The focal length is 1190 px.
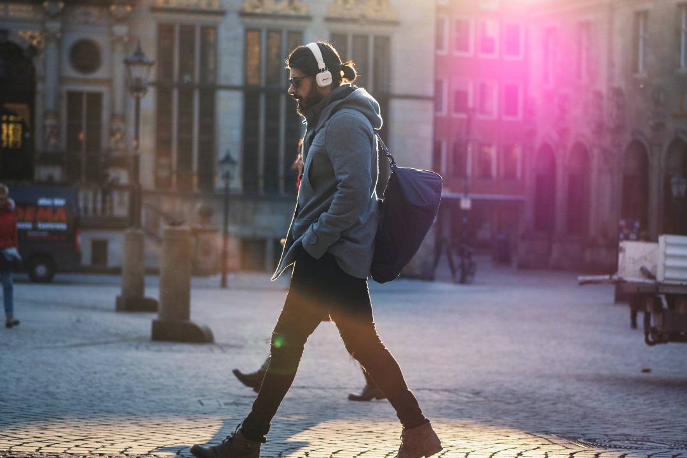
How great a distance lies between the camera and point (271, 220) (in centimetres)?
3545

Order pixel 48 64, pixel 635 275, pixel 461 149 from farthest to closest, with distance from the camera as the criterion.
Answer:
pixel 461 149, pixel 48 64, pixel 635 275

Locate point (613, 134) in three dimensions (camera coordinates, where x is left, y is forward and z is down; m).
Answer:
(-9.85, 43.34, -3.43)

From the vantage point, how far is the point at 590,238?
44.2m

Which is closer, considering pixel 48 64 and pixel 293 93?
pixel 293 93

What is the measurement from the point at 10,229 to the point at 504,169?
49.6 m

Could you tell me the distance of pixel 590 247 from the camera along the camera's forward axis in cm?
4416

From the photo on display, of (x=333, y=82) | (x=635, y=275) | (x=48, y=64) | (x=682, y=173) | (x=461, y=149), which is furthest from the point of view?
(x=461, y=149)

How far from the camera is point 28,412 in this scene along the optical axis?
7537 mm

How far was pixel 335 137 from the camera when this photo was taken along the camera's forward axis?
18.9ft

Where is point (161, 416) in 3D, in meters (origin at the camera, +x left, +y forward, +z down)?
(1.17, 7.67, 1.21)

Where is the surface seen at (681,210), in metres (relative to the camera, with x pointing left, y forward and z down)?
(-11.47, 40.30, -0.63)

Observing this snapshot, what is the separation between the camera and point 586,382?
36.8ft

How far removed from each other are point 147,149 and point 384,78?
7.48 meters

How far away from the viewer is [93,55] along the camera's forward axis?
34.5 metres

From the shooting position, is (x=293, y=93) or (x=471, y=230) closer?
(x=293, y=93)

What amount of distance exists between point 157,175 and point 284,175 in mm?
3768

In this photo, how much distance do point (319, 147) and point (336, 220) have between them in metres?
0.42

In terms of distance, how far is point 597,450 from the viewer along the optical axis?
685 cm

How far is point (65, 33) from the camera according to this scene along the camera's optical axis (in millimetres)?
34243

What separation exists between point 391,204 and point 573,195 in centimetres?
4189

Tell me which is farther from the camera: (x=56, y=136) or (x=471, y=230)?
(x=471, y=230)

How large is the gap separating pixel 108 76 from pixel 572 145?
2000 centimetres
